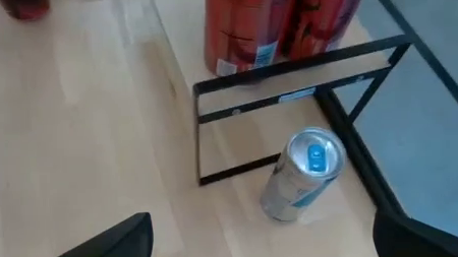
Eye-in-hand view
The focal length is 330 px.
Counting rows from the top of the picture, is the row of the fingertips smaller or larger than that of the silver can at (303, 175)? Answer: Larger
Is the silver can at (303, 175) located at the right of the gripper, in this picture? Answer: Yes
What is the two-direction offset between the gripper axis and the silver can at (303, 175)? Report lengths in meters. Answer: Right: 0.052 m and down: 0.046 m
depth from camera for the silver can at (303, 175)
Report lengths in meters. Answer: 0.288 m
